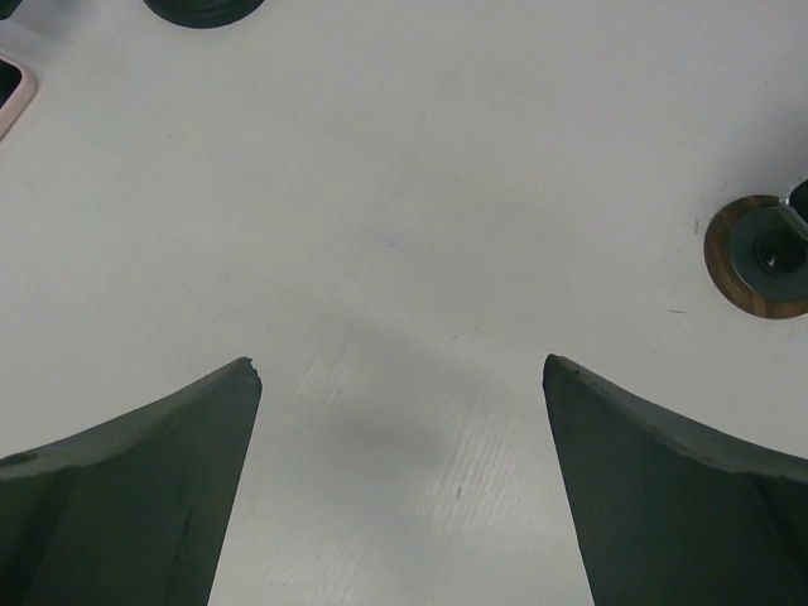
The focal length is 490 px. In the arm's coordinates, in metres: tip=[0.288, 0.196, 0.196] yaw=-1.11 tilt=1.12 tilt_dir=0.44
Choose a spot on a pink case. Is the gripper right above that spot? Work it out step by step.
Pink case: pixel (23, 94)
Spot straight below the gripper: (394, 399)
Error right in the picture ≈ -0.272 m
Error up in the picture ≈ 0.219 m
Picture right, in the arm's axes = (cos(yaw), sin(yaw)) = (cos(-1.11), sin(-1.11)) = (0.445, -0.896)
Picture up, in the arm's axes = (-sin(yaw), cos(yaw)) = (0.896, 0.445)
Move = error right * picture right + error up * picture up = -0.272 * (0.445, -0.896) + 0.219 * (0.896, 0.445) = (0.075, 0.341) m
New position = tip + move = (0.288, 0.196) + (0.075, 0.341) = (0.363, 0.537) m
Length of the move = sqrt(0.075^2 + 0.341^2) = 0.349 m
Lined up (within 0.02 m)? 0.349 >= 0.02, so no
